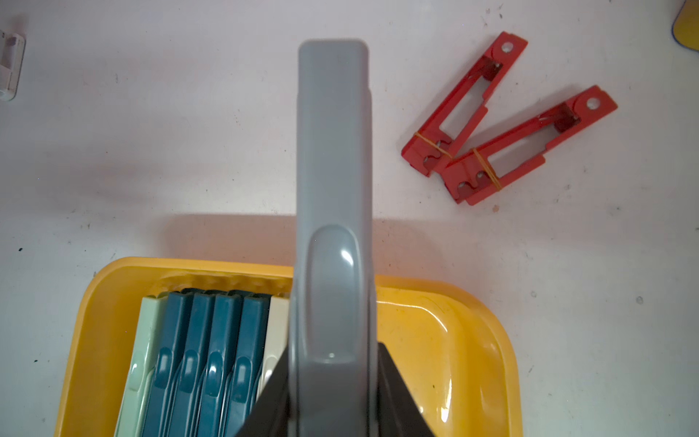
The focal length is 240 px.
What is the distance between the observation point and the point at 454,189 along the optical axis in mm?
243

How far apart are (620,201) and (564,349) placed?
140 millimetres

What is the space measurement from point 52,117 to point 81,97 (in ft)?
0.179

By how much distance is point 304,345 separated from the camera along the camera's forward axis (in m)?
0.077

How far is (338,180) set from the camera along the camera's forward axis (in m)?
0.078

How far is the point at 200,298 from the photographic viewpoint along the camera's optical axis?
0.803 feet

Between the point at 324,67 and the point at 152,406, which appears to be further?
the point at 152,406

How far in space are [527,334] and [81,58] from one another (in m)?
0.674

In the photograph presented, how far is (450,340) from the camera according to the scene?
22.6 centimetres

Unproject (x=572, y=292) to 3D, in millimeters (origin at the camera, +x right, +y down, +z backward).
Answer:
(213, 63, -223)

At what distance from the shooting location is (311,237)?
78 mm

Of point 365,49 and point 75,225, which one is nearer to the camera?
point 365,49

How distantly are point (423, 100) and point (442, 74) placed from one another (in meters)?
0.035

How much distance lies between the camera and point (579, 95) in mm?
224

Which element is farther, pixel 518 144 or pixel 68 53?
pixel 68 53

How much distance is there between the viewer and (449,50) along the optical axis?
0.920 feet

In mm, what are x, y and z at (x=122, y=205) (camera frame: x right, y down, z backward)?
(-283, -15, -318)

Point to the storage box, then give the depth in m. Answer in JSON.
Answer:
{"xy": [434, 332], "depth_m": 0.229}
